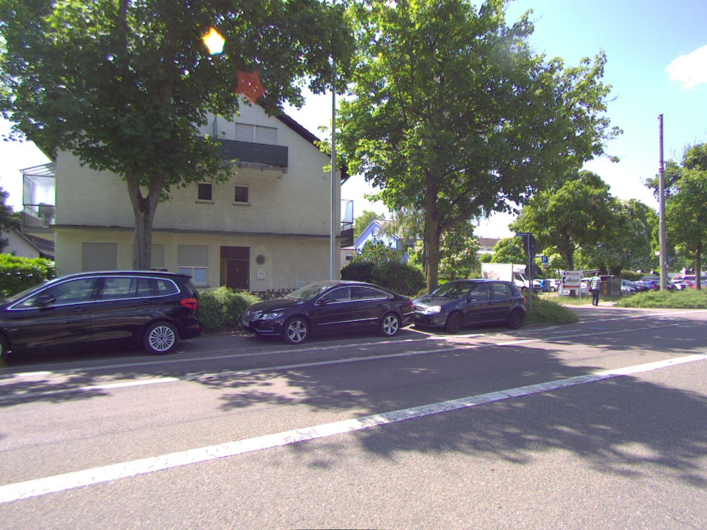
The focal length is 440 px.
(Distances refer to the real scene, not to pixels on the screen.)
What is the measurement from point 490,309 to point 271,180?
38.4ft

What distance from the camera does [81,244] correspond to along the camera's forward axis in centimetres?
1708

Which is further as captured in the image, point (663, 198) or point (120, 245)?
point (663, 198)

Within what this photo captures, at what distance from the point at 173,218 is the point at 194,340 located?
1025 centimetres

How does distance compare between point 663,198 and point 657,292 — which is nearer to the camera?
point 657,292

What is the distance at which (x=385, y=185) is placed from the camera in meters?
16.2

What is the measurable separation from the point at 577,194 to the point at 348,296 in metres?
24.0

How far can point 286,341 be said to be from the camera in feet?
32.8

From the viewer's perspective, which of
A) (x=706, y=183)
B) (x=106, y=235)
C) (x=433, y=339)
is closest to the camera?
(x=433, y=339)

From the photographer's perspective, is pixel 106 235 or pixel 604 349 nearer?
pixel 604 349

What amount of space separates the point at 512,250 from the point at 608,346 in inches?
1937

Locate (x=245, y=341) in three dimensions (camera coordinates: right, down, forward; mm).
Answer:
(-2482, 1676, 9823)

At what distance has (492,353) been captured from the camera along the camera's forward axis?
8.29m

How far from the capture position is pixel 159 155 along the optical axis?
35.0ft

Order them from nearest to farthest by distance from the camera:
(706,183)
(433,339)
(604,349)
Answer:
(604,349), (433,339), (706,183)

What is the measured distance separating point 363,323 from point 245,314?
9.77 feet

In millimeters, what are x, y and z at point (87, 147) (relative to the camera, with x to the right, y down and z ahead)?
(-6057, -2581, 9742)

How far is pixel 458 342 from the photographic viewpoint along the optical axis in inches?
386

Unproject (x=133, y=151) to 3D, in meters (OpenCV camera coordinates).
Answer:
(-5.08, -2.51, 9.88)

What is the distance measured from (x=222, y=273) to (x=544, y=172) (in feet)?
43.8

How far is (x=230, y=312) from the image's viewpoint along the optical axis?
459 inches

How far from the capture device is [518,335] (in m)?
10.9

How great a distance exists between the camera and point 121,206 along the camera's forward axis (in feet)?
57.8
